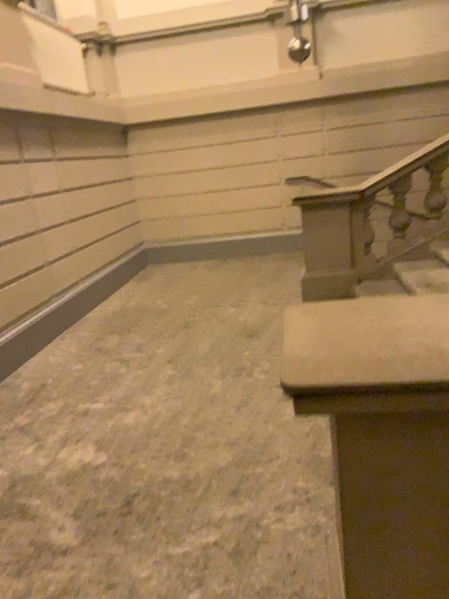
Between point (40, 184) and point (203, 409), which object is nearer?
point (203, 409)

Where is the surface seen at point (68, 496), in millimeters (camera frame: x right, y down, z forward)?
(-686, 895, 2193)

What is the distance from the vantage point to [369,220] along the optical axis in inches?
171

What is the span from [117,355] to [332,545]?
244cm

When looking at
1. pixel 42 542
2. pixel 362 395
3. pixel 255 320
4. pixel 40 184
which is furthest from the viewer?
pixel 40 184

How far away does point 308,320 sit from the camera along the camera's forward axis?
115cm

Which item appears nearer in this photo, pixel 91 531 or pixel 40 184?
pixel 91 531

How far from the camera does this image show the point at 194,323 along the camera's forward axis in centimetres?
423

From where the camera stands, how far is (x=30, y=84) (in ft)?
14.1

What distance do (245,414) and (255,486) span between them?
610 millimetres

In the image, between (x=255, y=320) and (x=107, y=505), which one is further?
(x=255, y=320)

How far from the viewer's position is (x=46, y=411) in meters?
3.01

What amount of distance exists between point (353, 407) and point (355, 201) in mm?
3562

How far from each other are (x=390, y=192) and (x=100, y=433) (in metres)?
3.05

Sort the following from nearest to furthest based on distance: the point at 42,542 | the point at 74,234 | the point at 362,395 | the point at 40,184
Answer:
1. the point at 362,395
2. the point at 42,542
3. the point at 40,184
4. the point at 74,234

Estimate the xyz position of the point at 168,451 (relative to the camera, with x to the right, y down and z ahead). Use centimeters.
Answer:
(-27, 77, 243)

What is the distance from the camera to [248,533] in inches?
72.8

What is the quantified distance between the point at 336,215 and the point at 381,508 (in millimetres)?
3493

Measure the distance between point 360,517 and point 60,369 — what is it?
2.95 metres

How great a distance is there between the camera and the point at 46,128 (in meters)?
4.59

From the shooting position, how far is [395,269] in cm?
431

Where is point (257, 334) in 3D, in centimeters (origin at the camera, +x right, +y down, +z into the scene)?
(26, 32, 380)

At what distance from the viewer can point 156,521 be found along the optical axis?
6.45 ft
